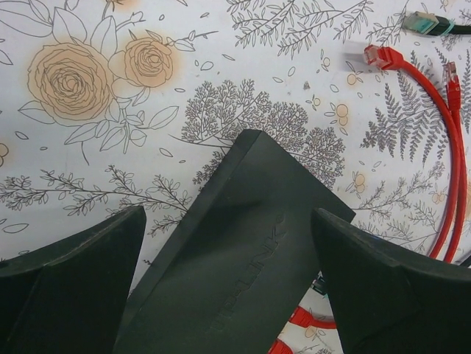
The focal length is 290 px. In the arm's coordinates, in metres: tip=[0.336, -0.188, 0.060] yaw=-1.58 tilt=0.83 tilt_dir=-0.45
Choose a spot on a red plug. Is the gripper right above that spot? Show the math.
Red plug: at (385, 58)
Where the gripper would land: (216, 208)
Offset right in the image ≈ 0.125 m
Offset up in the image ≈ 0.093 m
Image right, in the arm's axes = (cos(yaw), sin(yaw)) = (cos(-1.58), sin(-1.58)) = (-0.009, -1.000)
Image up, in the arm's axes = (-sin(yaw), cos(yaw)) = (1.000, -0.009)
Move = offset right × image right + offset up × image up = 0.125 × (-0.009, -1.000) + 0.093 × (1.000, -0.009) = (0.092, -0.126) m
Target = tip + move = (0.336, -0.188) + (0.092, -0.126) = (0.428, -0.314) m
Length of the move = √(0.092² + (-0.126)²) = 0.156 m
Lined up (within 0.02 m)? 0.156 ≥ 0.02, so no
